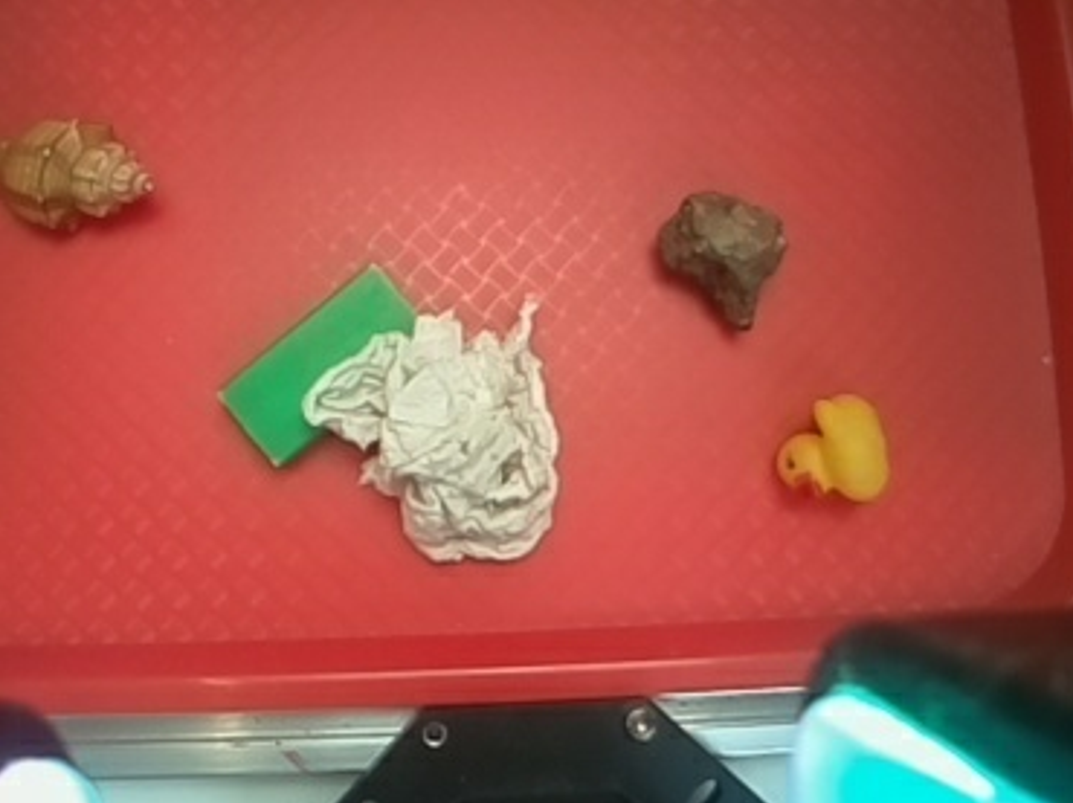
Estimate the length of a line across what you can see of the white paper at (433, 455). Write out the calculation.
Real size ≈ 7.3 cm
Edges: (419, 317), (445, 562)
Size in the image = √((445 − 419)² + (562 − 317)²) = 246 px
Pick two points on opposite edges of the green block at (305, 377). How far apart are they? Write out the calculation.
Real size ≈ 6.2 cm
Edges: (246, 437), (396, 288)
Size in the image = √((396 − 246)² + (437 − 288)²) = 211 px
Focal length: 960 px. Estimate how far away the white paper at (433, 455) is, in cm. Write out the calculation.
Distance = focal length × real size ÷ size in the image = 960 × 7.3 ÷ 246 = 28.5 cm
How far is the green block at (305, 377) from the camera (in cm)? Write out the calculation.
Distance = focal length × real size ÷ size in the image = 960 × 6.2 ÷ 211 = 28.2 cm
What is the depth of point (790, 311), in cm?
30.0
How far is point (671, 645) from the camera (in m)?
0.284
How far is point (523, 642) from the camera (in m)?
0.288
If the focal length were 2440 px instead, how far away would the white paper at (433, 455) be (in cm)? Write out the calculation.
Distance = focal length × real size ÷ size in the image = 2440 × 7.3 ÷ 246 = 72.4 cm
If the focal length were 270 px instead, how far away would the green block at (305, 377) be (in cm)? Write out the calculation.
Distance = focal length × real size ÷ size in the image = 270 × 6.2 ÷ 211 = 7.9 cm
